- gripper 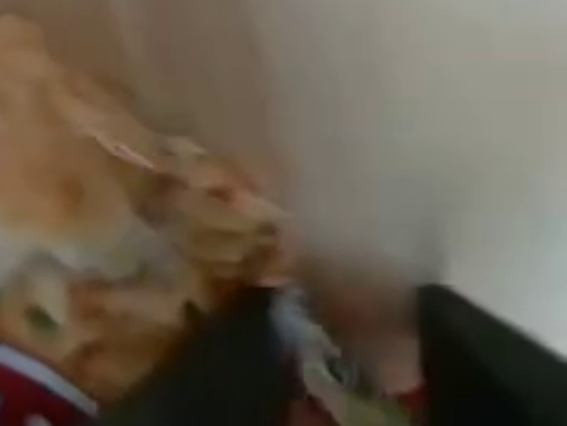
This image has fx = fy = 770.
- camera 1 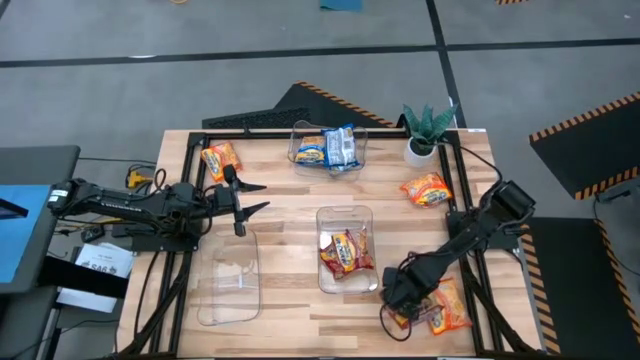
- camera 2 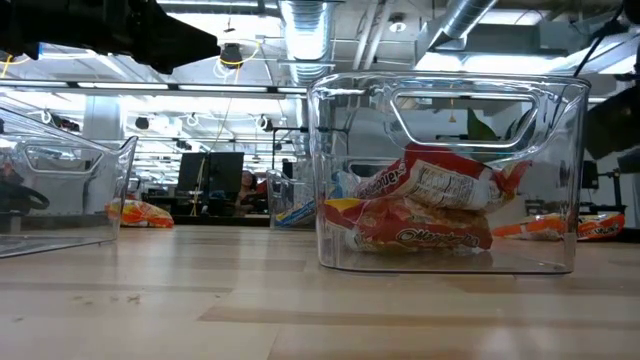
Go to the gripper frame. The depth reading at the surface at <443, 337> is 9 centimetres.
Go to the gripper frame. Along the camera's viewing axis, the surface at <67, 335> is 8 centimetres out.
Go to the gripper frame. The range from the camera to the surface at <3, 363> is 8 centimetres.
